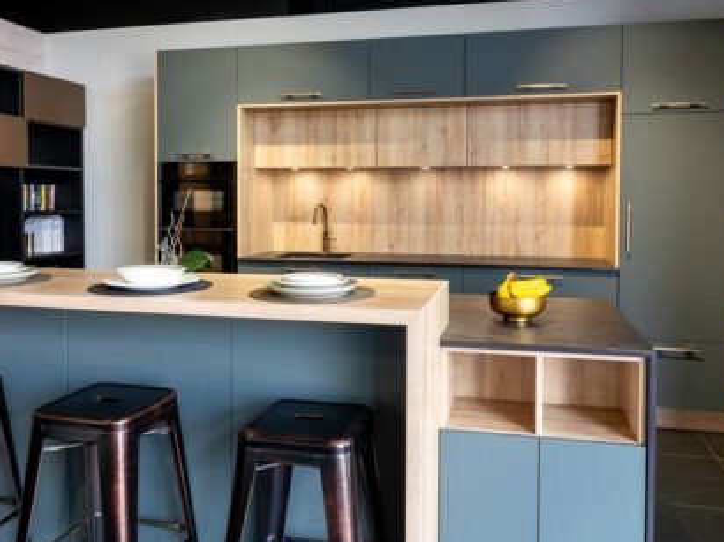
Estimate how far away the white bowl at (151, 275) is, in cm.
186.9
